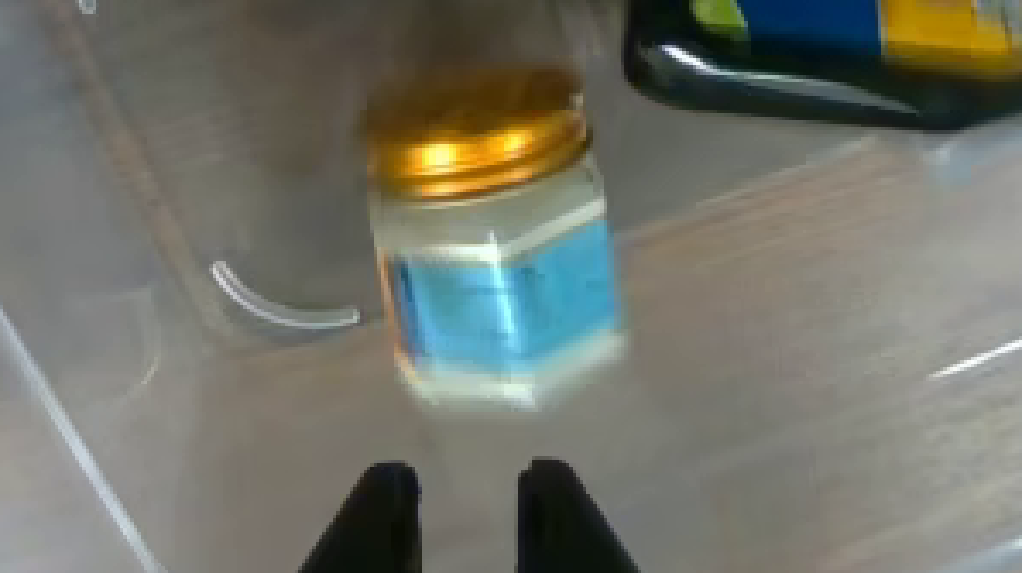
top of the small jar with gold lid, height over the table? 4.4 cm.
